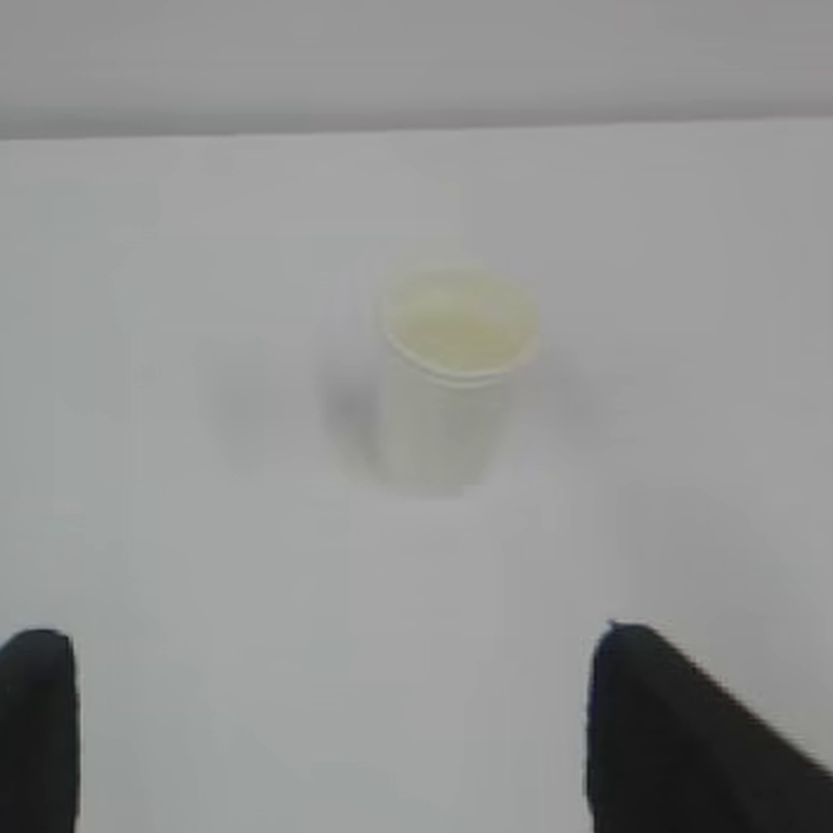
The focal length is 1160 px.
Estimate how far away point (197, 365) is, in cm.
57.8
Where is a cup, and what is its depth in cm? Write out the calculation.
Pixel: (462, 327)
Opposite edges: (456, 491), (461, 271)
Apparent size = √((461 - 456)² + (491 - 271)²) = 220 px
Physical size ≈ 9.9 cm
Distance from the camera = focal length · physical size / apparent size = 1160 · 9.9 / 220 = 52.2 cm
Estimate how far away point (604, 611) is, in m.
0.483
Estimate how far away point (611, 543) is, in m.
0.510
